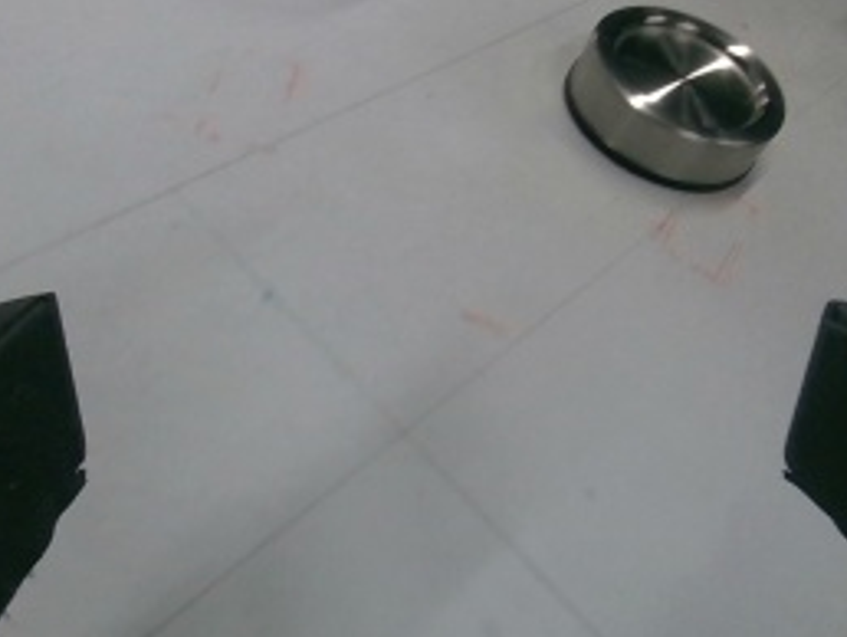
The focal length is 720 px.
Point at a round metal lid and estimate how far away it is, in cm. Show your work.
Pixel: (677, 96)
Edges: (588, 45), (760, 153)
Size in pixels = sqrt((760 - 588)**2 + (153 - 45)**2) = 203 px
True size ~ 6.7 cm
Distance from the camera = focal length * true size / size in pixels = 720 * 6.7 / 203 = 23.8 cm
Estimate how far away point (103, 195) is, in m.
0.187
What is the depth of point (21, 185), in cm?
18.3
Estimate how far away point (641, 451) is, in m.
0.183
